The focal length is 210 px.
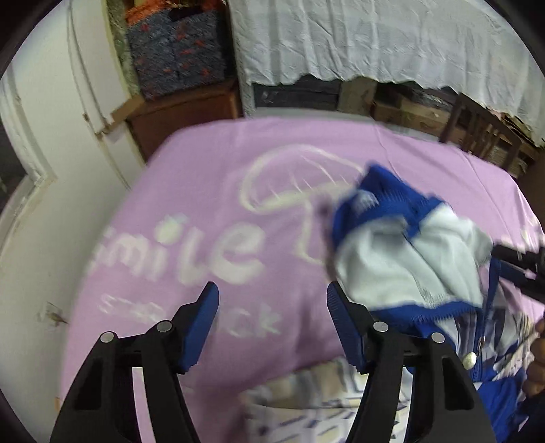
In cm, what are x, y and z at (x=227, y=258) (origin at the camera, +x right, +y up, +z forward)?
(-4.3, -2.6, 19.2)

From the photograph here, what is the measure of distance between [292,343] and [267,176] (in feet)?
0.634

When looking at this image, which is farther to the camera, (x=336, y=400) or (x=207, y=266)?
(x=207, y=266)

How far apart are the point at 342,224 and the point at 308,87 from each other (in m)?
0.865

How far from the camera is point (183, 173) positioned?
0.275m

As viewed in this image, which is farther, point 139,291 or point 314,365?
point 139,291

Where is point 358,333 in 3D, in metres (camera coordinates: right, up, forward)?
(0.033, -0.039, 0.069)

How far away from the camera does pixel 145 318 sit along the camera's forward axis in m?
0.157

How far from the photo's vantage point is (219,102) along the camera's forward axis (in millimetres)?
766

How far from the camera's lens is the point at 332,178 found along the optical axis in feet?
0.815

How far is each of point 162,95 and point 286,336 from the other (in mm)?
1227

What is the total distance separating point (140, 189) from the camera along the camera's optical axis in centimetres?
26.2

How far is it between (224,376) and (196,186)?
0.219 m

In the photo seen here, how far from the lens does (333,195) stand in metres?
0.232

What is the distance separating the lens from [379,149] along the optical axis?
28.4cm

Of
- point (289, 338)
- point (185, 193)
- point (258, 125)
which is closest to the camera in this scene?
point (289, 338)

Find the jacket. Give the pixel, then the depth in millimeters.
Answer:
(402, 251), 158 millimeters

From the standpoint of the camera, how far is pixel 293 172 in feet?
0.845
